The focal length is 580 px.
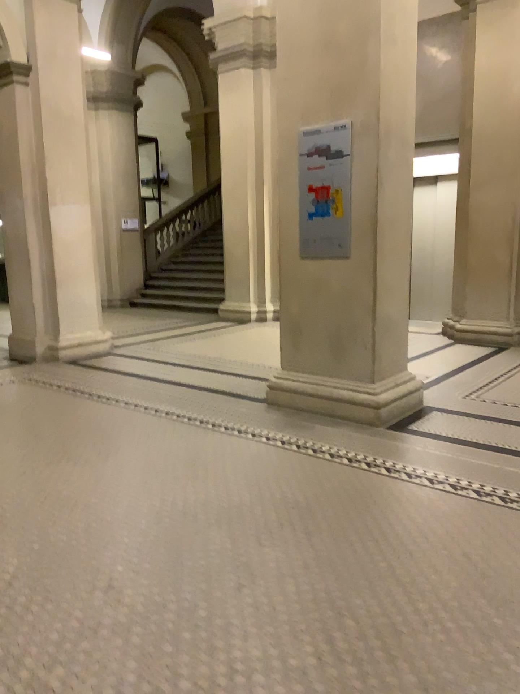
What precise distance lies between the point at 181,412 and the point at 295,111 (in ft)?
7.93

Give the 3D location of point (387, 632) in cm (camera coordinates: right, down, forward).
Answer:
(43, 98, 194)

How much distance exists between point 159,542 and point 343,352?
83.1 inches

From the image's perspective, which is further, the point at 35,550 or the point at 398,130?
the point at 398,130

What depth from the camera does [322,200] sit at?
4137 mm

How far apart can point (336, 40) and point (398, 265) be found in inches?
61.8

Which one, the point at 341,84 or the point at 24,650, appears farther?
the point at 341,84

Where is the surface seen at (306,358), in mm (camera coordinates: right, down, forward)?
(362, 142, 4422)

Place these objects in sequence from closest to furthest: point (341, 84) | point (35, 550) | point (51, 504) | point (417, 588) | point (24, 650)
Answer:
point (24, 650), point (417, 588), point (35, 550), point (51, 504), point (341, 84)

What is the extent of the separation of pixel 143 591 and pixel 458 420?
9.12 feet

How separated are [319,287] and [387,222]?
0.66 metres

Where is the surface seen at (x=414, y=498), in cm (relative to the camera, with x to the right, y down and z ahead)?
(79, 81, 293)

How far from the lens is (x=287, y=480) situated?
10.5ft

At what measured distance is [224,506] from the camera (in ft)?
9.48

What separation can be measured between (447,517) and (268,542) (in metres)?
0.87

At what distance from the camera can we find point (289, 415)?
4.36 meters

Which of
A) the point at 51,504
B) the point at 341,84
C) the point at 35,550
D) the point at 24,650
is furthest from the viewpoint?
the point at 341,84

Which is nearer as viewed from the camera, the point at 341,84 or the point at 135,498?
the point at 135,498

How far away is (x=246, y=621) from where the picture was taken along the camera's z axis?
79.2 inches

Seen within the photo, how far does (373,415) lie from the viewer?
4137 millimetres

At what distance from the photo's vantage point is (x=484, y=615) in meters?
2.01

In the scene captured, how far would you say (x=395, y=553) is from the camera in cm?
243

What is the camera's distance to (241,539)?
2.57 metres
